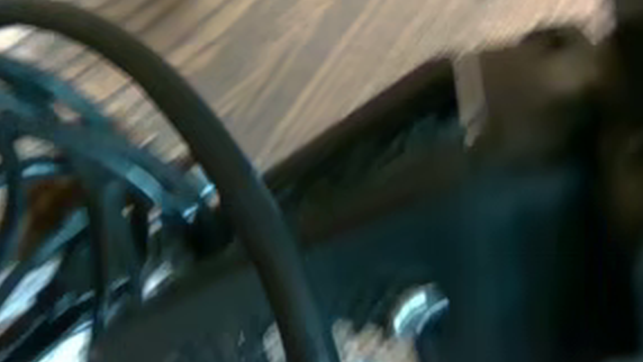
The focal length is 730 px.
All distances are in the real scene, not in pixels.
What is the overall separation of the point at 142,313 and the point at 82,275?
0.256 ft

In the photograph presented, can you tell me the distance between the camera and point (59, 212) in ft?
0.652

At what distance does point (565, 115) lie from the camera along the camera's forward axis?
10.5cm

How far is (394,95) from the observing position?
5.86 inches

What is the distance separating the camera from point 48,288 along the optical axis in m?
0.196

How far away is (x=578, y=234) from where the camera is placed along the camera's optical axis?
9.5 centimetres

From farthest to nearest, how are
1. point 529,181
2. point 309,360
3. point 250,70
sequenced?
point 250,70 → point 529,181 → point 309,360

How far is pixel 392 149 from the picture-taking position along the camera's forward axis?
14.8cm

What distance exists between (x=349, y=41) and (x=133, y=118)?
94 mm

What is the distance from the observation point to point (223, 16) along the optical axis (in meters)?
0.238

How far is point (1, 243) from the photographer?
18.6 centimetres

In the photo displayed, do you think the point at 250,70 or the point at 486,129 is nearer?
the point at 486,129

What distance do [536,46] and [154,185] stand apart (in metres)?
0.085

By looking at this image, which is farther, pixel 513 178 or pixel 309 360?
pixel 513 178

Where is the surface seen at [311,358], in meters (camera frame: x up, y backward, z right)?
(-0.018, -0.074, -0.001)

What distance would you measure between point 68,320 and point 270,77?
0.344 feet

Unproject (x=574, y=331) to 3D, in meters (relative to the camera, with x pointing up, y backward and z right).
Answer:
(-0.021, -0.100, 0.035)

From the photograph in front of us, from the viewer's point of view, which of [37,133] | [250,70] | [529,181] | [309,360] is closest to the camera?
[309,360]

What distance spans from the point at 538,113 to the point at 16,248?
5.55 inches

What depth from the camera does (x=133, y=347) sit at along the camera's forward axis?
0.429 ft

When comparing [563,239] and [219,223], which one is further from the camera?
[219,223]

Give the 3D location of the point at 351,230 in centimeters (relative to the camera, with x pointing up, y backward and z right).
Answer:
(-0.7, -10.5, 0.4)
